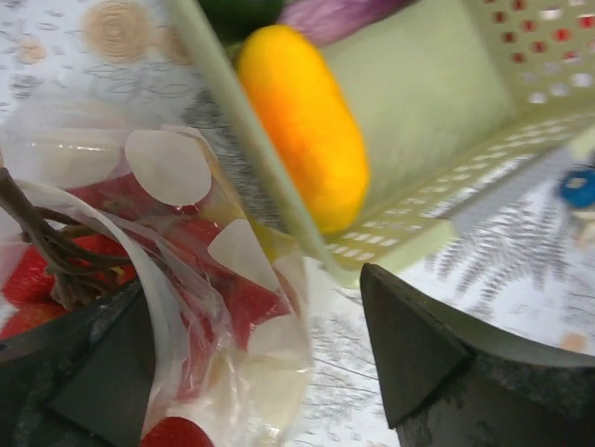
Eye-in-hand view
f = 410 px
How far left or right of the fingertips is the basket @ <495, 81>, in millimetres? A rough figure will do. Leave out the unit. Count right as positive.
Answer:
+165
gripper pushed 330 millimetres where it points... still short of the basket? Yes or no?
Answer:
no
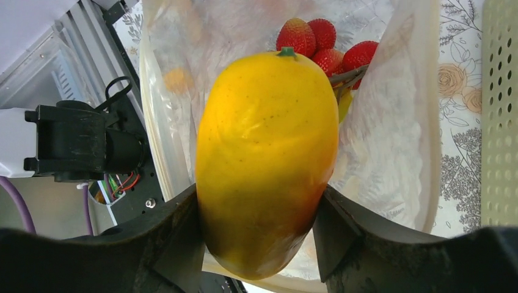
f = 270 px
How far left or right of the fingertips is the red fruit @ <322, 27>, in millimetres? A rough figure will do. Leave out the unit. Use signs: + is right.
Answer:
+65
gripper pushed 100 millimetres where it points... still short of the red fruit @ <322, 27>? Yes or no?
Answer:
yes
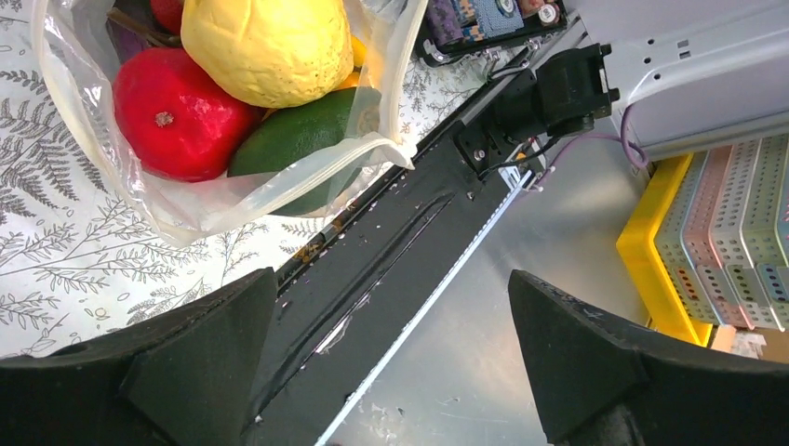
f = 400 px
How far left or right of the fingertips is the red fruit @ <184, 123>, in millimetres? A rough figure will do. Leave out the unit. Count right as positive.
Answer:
-101
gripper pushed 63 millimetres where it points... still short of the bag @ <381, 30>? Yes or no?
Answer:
yes
